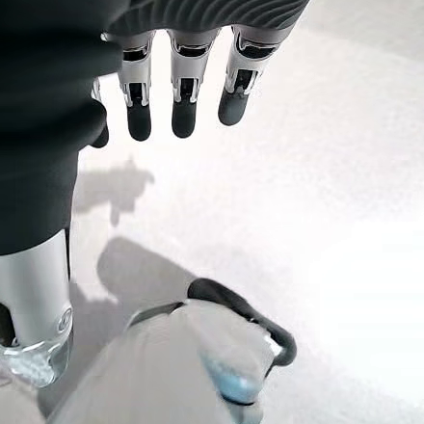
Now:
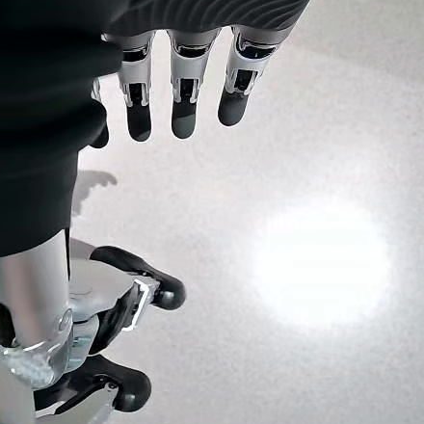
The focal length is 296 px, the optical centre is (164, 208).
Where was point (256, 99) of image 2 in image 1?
[393, 127]
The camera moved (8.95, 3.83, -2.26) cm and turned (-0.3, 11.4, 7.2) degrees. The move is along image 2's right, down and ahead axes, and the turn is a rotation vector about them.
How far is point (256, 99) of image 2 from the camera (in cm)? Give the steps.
In image 1: (393, 127)
Lens distortion: small
Corrected for the turn = (393, 127) rotated by (0.3, -11.4, -7.2) degrees = (301, 113)
Disparity in x = 301 − 256 = 45 px
Pixels from centre = 301 − 164 = 137 px
Depth = (focal length × move right − pixels from centre × move ahead) / disparity = (296 × 8.95 − 137 × (-2.26)) / 45 = (2649.2 − (-309.62)) / 45 = 2958.82 / 45 = 65.8 cm
